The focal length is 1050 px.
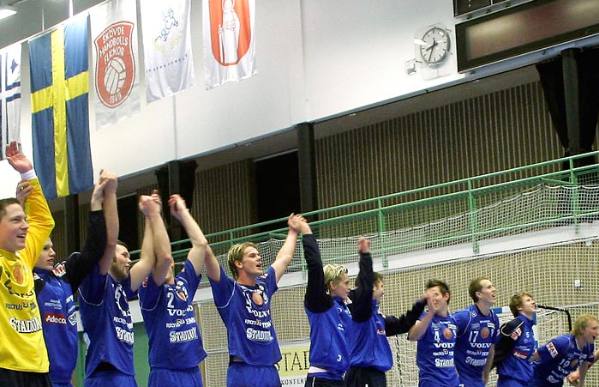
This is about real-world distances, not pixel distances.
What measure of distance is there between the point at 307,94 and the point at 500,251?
26.0ft

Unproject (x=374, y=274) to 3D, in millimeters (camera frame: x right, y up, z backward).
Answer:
(650, -702, -9104)

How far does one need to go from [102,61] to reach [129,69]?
1.06m

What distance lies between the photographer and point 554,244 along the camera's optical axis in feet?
60.0

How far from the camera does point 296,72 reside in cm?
2565

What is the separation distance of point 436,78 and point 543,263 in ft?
19.1

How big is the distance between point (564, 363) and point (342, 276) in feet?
12.3

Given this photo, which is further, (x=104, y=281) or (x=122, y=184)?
(x=122, y=184)

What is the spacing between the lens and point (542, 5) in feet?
66.1

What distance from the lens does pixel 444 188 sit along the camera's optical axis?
25665mm

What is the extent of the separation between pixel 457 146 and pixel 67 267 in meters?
19.1

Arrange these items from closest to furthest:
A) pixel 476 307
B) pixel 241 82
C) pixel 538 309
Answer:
1. pixel 476 307
2. pixel 538 309
3. pixel 241 82

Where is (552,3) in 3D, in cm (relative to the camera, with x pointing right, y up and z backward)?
(485, 366, -2005)

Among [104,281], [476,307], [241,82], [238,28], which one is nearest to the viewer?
[104,281]

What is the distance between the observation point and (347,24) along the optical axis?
80.8 feet

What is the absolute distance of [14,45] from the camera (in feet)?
99.1

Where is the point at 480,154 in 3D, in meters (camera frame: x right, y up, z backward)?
(4.27, 0.94, -24.57)

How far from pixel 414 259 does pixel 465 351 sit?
10697 millimetres

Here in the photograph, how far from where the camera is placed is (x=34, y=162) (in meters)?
26.9

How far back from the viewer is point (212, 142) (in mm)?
27690

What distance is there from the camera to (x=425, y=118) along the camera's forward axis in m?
25.9

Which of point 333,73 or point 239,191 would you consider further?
point 239,191

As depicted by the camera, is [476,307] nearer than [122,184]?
Yes
